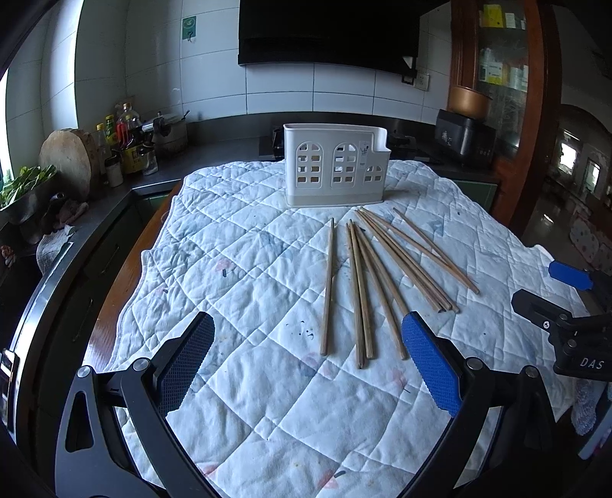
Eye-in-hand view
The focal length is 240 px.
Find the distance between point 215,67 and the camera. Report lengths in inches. Roughly 31.8 inches
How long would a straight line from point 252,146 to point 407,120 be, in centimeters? Roughly 87.6 centimeters
